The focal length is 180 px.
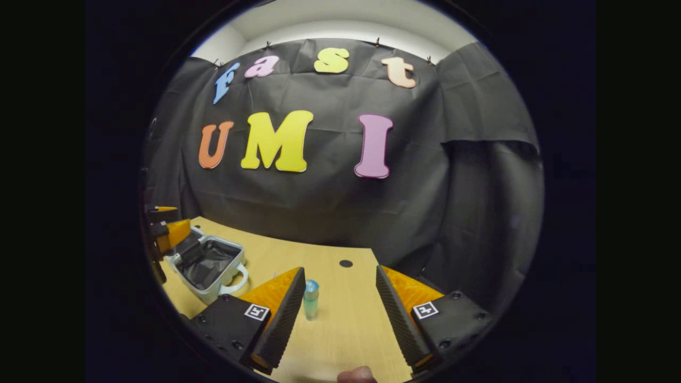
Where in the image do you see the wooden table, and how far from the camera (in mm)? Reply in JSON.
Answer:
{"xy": [340, 324], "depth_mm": 364}

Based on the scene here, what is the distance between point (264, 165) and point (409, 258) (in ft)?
3.040

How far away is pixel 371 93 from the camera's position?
655mm

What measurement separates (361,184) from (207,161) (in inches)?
30.81

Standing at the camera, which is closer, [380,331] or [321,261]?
[380,331]

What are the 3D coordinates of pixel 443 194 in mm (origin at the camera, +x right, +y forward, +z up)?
(551, 794, 75)

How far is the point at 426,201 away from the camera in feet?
2.577

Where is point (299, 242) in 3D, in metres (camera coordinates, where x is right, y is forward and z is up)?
(-0.186, 0.821, -0.193)

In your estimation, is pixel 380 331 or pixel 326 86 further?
pixel 326 86

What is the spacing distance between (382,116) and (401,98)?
171mm

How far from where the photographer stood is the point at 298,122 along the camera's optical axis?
68.5 centimetres

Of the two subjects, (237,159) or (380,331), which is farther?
(237,159)

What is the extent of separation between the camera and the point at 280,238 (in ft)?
2.719

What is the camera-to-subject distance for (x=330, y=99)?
2.165 ft

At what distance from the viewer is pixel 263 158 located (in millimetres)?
723

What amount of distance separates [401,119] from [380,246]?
0.706 metres

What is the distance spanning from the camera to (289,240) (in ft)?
2.727

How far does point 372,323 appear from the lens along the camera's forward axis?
0.373 metres
